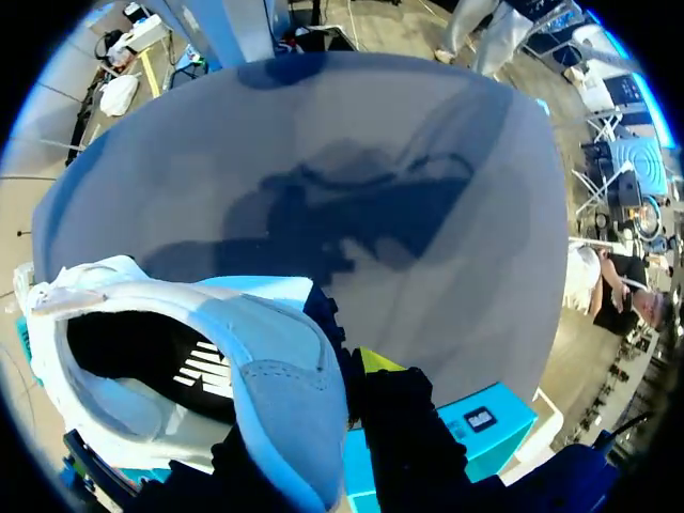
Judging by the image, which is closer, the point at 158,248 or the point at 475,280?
the point at 158,248

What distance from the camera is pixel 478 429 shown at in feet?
0.858

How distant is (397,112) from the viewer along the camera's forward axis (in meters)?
0.261

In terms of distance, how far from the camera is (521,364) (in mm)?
362

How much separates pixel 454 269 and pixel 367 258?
0.136 m

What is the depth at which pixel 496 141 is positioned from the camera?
280 mm

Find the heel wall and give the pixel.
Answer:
(280, 369)

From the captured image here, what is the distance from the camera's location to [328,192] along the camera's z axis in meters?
0.270

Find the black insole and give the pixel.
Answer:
(197, 371)

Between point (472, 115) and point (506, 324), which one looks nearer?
point (472, 115)

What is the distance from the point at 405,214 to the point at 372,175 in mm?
66

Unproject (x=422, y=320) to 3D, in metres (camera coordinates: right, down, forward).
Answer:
(0.121, 0.086, 0.308)

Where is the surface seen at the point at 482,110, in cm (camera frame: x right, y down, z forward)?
(24.8, -26.4, 26.9)

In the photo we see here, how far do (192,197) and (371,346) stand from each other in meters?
0.327

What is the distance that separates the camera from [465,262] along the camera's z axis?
302 mm

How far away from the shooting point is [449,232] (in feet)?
0.961

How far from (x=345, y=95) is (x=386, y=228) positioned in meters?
0.196

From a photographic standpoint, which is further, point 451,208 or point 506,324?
point 506,324

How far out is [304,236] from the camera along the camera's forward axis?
0.901ft
